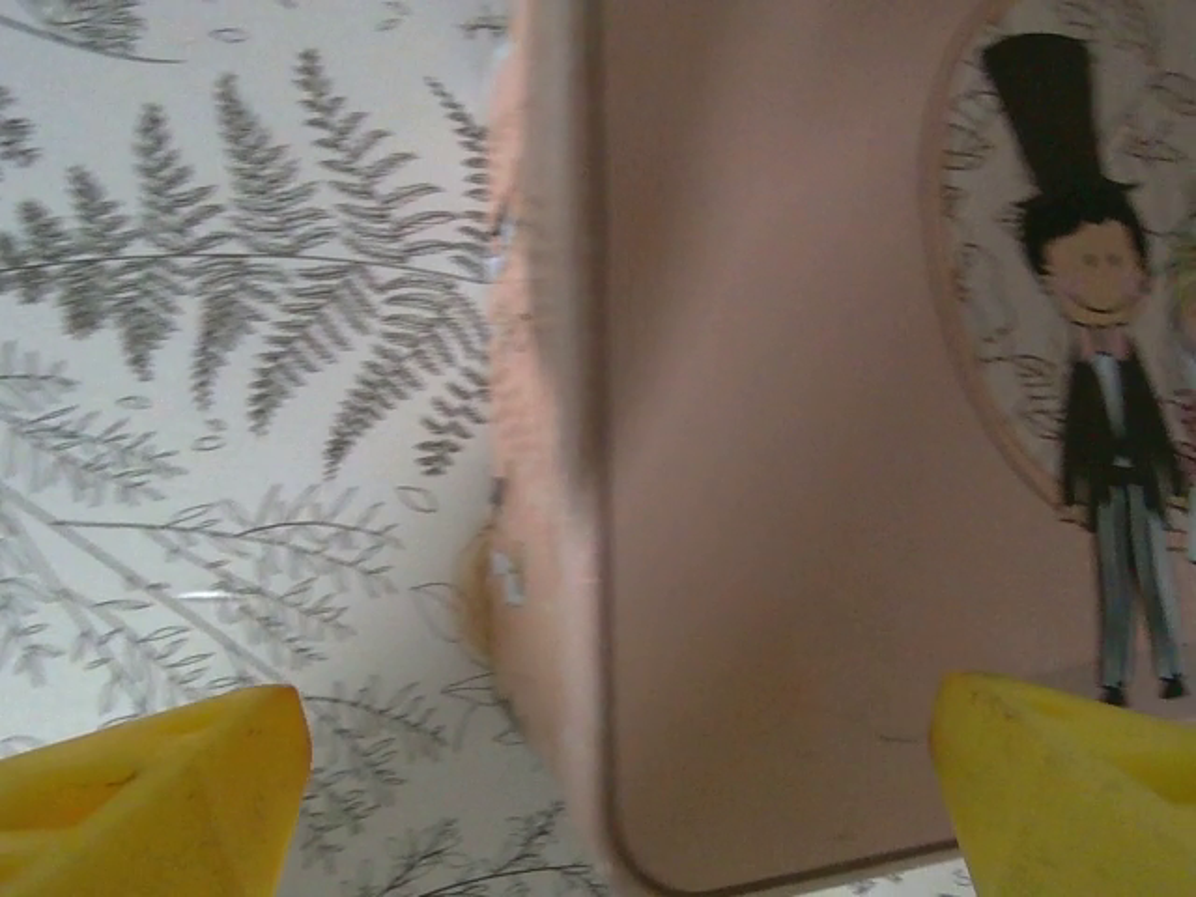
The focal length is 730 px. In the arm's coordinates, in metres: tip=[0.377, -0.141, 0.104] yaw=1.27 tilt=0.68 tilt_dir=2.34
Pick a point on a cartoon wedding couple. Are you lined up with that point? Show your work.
Cartoon wedding couple: at (1086, 247)
Going straight down, the gripper lands at: (611, 712)
Gap right in the image ≈ 0.093 m
Gap up in the image ≈ 0.075 m
Image right, in the arm's axes = (cos(yaw), sin(yaw)) = (cos(1.27), sin(1.27)) = (0.296, 0.955)
Image up, in the arm's axes = (-sin(yaw), cos(yaw)) = (-0.955, 0.296)
Move = gap right · image right + gap up · image up = 0.093 · (0.296, 0.955) + 0.075 · (-0.955, 0.296) = (-0.044, 0.111) m
Target = tip + move = (0.377, -0.141) + (-0.044, 0.111) = (0.333, -0.030) m
Distance to move = √((-0.044)² + 0.111²) = 0.119 m
Lined up (within 0.02 m)? 0.119 ≥ 0.02, so no
